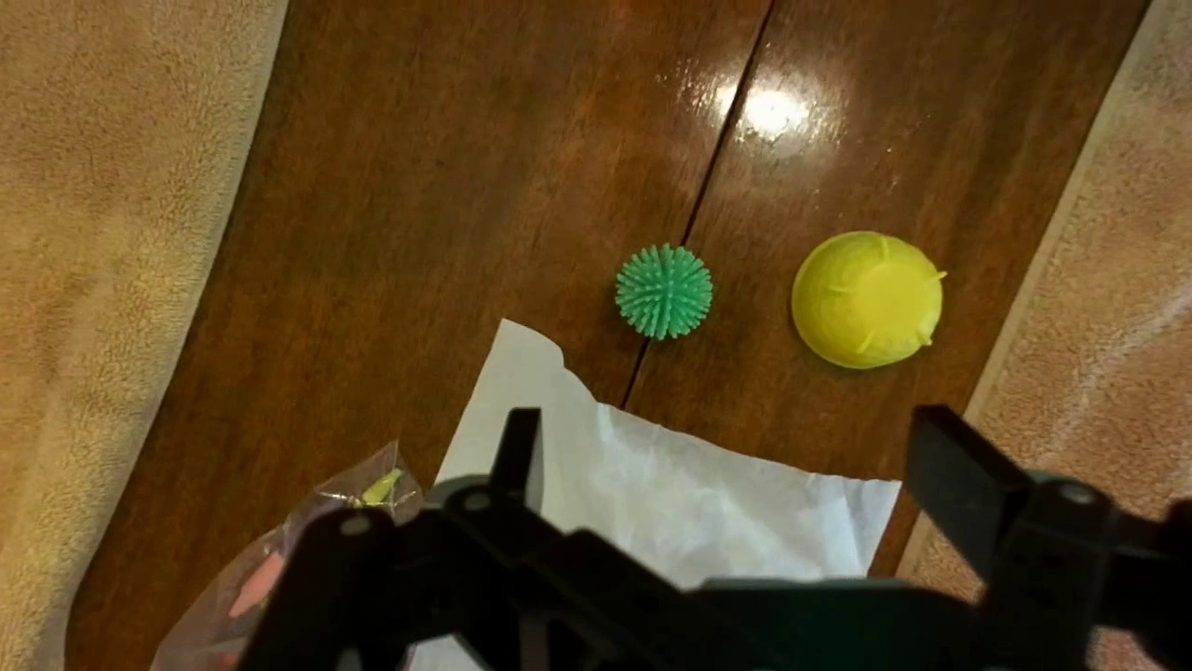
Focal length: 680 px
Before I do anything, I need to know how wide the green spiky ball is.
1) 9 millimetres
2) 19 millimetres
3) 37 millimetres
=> 3)
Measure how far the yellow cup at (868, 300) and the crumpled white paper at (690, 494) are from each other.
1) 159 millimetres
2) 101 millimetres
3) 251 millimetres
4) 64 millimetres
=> 2)
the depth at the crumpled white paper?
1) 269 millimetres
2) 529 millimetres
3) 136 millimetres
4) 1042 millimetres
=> 1)
